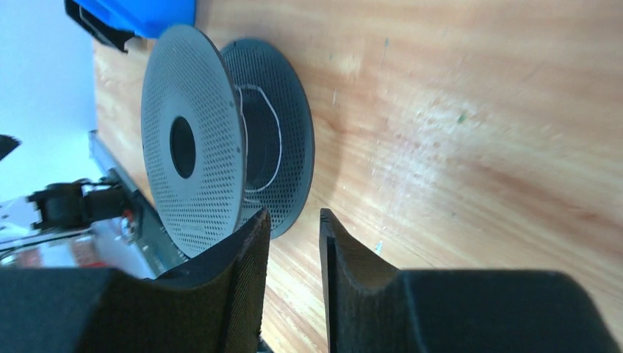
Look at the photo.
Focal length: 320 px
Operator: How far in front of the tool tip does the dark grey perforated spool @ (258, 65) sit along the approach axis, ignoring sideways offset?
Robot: 180 millimeters.
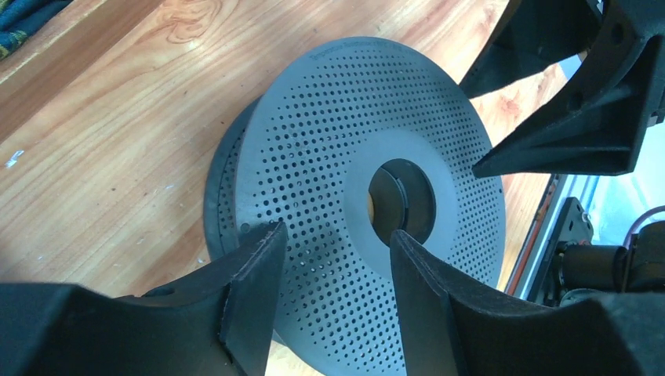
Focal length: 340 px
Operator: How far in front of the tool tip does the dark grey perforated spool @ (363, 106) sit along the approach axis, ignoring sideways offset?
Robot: 77 millimeters.
